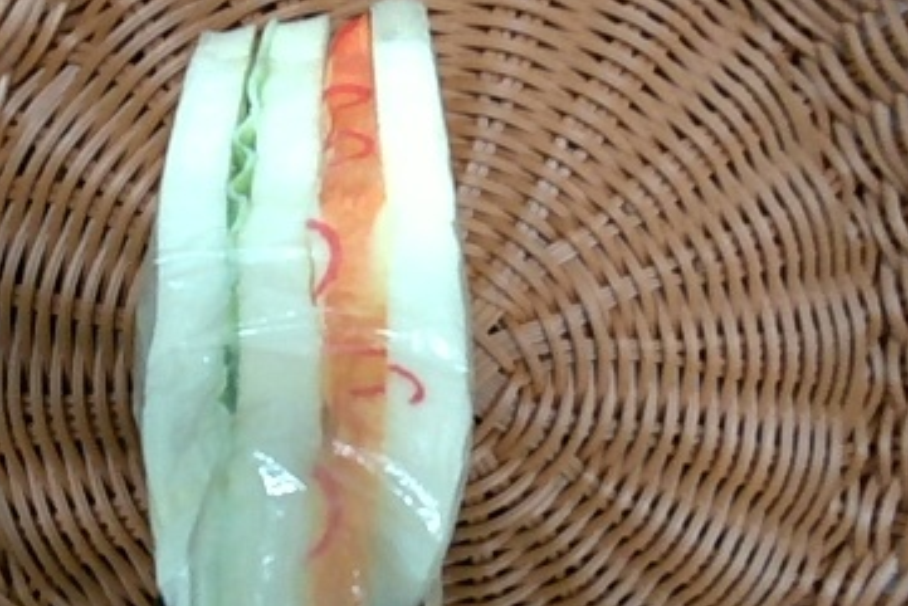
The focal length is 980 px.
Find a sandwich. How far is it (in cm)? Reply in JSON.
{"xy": [305, 325], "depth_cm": 13.6}
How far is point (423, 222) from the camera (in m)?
0.142
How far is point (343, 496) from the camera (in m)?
0.129
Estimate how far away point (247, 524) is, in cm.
12.7
